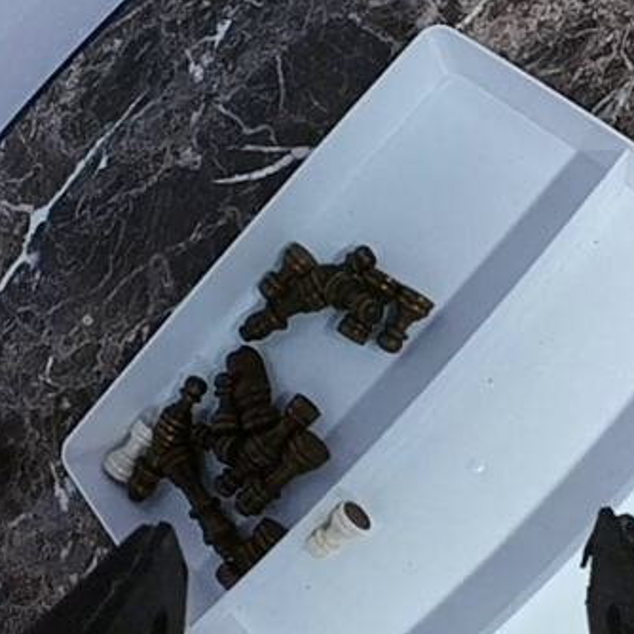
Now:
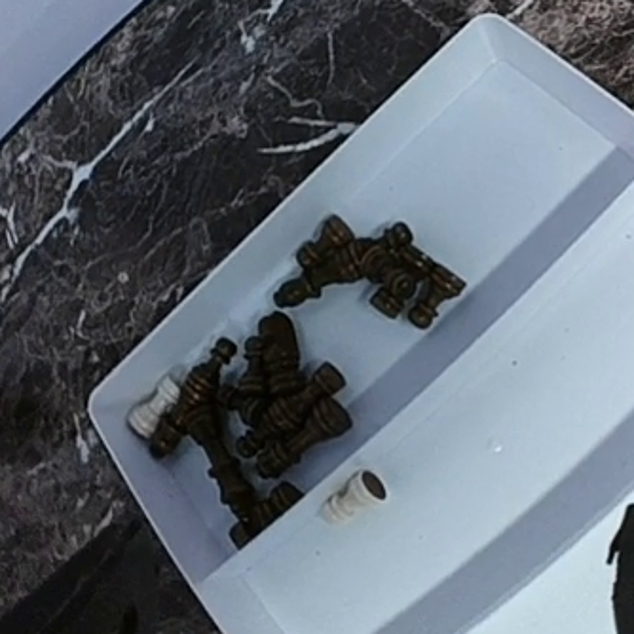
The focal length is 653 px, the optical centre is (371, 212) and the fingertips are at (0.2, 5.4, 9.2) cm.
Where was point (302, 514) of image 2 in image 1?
[288, 550]
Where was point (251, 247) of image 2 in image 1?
[213, 281]
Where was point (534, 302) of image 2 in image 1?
[505, 317]
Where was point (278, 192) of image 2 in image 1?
[236, 223]
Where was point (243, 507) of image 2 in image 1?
[227, 547]
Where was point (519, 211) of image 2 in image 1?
[483, 225]
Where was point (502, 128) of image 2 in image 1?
[459, 140]
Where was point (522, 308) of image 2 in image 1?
[494, 324]
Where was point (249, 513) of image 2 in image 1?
[234, 553]
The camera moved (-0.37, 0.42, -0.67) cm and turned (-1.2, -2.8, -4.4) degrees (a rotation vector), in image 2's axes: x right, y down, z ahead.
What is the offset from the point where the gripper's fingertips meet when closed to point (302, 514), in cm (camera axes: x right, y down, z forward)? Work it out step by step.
Match in image 1: (288, 550)
Lens distortion: too large to triangulate
Depth ≈ 25.0 cm
Right of the camera ≈ -2.8 cm
Down from the camera ≈ 12.5 cm
Offset = (right, down, depth) − fingertips = (-2.8, 12.5, 25.0) − (0.2, 5.4, 9.2) = (-3.0, 7.1, 15.8) cm
If I closed now, would that point be between the fingertips? no
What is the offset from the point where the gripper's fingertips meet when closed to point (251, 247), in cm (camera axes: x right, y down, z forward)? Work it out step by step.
Match in image 1: (213, 281)
Lens distortion: too large to triangulate
Depth ≈ 28.7 cm
Right of the camera = (x − centre x) × depth ÷ focal length = (251 − 371) × 28.7 ÷ 653 = -5.3 cm
Down from the camera = (y − centre y) × depth ÷ focal length = (247 − 212) × 28.7 ÷ 653 = 1.5 cm
Offset = (right, down, depth) − fingertips = (-5.3, 1.5, 28.7) − (0.2, 5.4, 9.2) = (-5.5, -3.9, 19.5) cm
If I closed now, would that point be between the fingertips? no
